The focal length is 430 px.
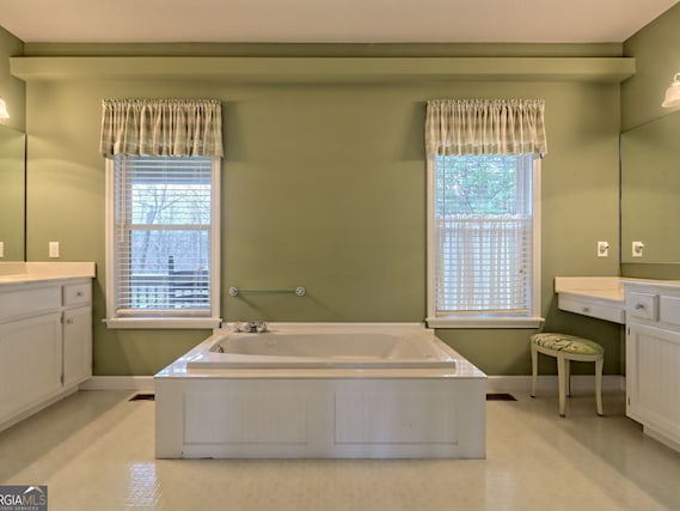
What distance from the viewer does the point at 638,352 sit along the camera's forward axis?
90.3 inches

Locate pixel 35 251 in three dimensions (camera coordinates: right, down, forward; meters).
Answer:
(-2.25, -0.03, 3.23)

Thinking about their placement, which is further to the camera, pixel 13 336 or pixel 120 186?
pixel 120 186

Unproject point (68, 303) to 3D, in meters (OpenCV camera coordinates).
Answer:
(-1.84, 0.32, 2.96)

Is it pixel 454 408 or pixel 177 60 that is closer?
pixel 454 408

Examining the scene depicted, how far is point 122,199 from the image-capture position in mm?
3237

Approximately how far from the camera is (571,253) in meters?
3.18

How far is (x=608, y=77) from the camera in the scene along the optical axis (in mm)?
3052

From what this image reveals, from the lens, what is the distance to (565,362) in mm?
2726

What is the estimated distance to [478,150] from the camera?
3.07m

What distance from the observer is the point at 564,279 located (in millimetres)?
3176

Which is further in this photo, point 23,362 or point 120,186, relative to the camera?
point 120,186

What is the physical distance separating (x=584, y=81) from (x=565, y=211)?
0.97m

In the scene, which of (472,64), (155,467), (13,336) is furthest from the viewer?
(472,64)

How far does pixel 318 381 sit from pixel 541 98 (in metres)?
2.63

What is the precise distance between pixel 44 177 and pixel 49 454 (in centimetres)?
201

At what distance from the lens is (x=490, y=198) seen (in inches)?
125

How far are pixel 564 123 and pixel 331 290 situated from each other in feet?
7.07

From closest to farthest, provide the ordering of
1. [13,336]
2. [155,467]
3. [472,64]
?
1. [155,467]
2. [13,336]
3. [472,64]

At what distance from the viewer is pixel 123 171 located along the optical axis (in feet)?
10.6

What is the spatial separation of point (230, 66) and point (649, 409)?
3343mm

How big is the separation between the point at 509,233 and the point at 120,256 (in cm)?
293

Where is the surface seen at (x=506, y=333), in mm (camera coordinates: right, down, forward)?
(1258, 587, 3187)
